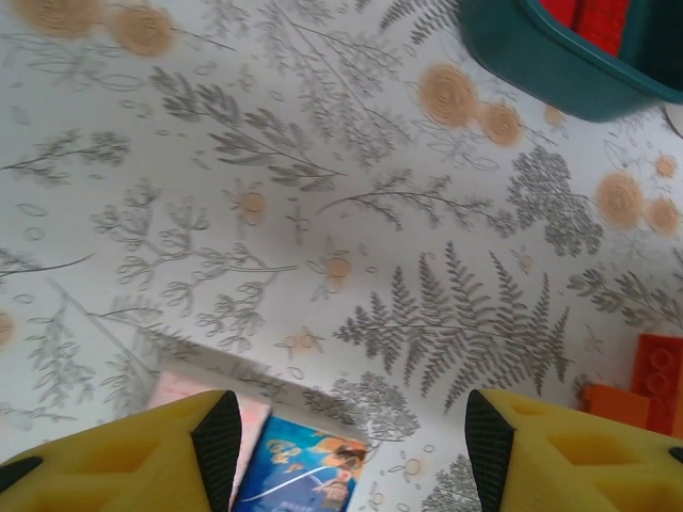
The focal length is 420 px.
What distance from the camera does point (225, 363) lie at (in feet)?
0.70

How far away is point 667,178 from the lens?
0.31m

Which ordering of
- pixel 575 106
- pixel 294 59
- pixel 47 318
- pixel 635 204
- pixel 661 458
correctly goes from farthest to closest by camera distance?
1. pixel 635 204
2. pixel 575 106
3. pixel 294 59
4. pixel 47 318
5. pixel 661 458

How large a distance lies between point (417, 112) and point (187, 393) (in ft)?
0.66

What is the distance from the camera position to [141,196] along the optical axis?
20.7 cm

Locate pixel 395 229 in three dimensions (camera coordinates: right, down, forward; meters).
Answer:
(0.029, -0.016, 0.243)

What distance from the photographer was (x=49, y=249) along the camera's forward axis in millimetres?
195

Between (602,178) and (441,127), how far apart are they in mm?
128

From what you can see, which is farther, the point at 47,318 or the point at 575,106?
the point at 575,106

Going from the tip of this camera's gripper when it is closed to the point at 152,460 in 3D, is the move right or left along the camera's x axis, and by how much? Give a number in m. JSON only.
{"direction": "left", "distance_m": 0.031}

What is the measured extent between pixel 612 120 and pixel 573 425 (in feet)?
0.89

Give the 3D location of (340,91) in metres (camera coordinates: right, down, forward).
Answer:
(-0.002, -0.096, 0.240)

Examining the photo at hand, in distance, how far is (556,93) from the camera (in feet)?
0.85

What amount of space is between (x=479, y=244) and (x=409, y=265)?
0.05 m

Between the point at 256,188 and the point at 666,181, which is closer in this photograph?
the point at 256,188

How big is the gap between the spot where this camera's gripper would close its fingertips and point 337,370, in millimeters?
138

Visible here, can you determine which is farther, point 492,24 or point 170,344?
point 492,24

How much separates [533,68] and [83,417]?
0.997 ft

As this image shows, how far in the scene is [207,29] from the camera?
0.22 meters

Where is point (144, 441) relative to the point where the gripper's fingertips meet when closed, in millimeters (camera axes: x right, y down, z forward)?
(-36, -3, -24)

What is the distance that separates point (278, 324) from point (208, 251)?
0.173ft

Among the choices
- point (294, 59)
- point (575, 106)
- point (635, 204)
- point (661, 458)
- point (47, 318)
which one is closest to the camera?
point (661, 458)

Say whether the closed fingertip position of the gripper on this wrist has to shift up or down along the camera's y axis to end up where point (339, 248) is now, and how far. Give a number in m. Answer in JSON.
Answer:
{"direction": "up", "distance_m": 0.039}

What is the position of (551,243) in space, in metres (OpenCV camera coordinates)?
(0.136, -0.009, 0.273)

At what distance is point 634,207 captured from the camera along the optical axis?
11.61 inches

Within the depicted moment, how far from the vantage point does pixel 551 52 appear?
224 millimetres

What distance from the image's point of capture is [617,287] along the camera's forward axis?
11.24 inches
